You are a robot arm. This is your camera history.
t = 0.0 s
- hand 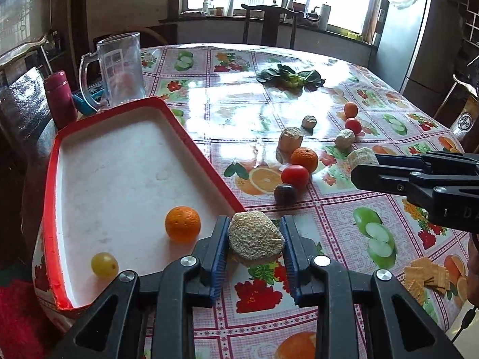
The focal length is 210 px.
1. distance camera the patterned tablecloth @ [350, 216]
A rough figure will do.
Estimated at 0.23 m.
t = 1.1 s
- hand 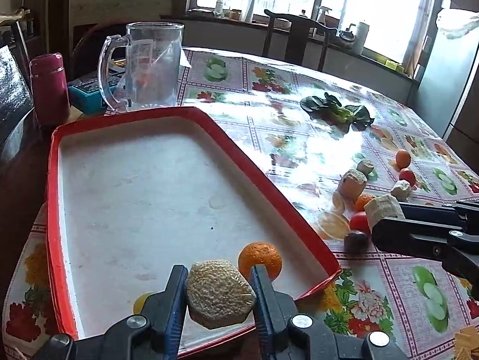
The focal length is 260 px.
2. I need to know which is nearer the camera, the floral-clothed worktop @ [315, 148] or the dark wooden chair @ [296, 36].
The floral-clothed worktop, I think.
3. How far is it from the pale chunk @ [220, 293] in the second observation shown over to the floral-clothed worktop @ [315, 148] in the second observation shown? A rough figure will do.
Approximately 0.35 m.
